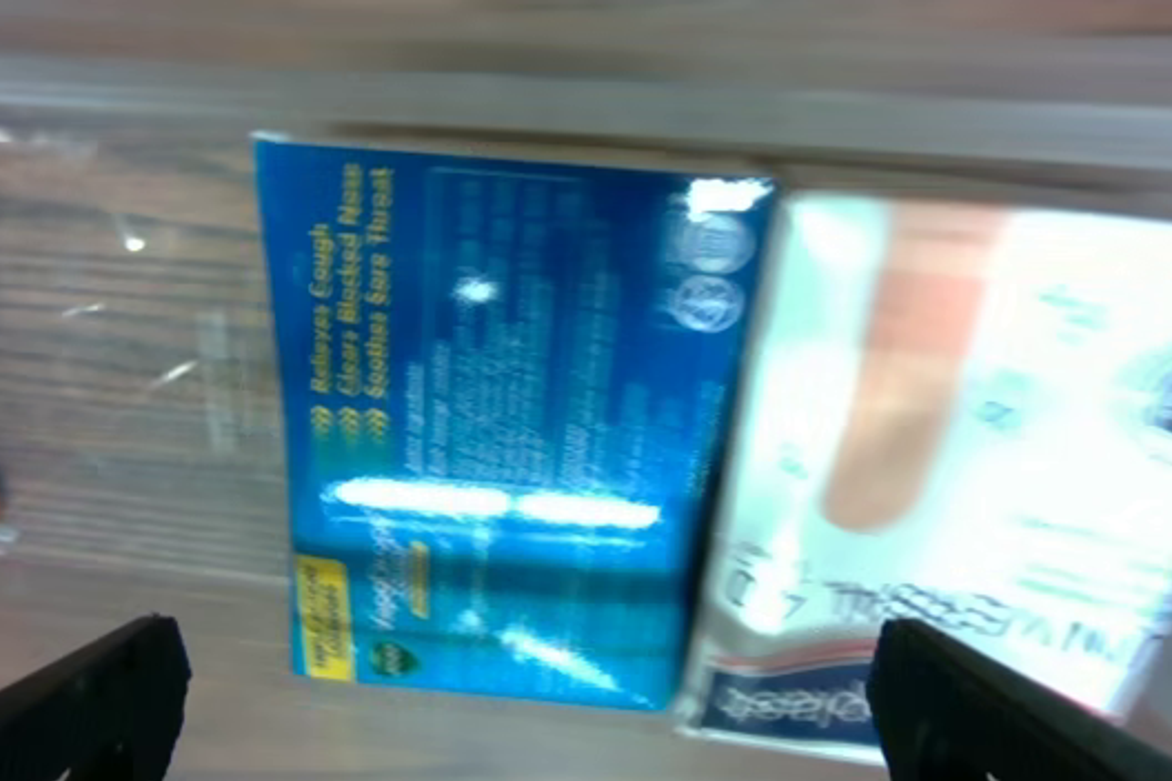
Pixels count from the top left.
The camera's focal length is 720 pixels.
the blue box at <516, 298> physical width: 0.08 metres.
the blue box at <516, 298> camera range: 0.12 metres.
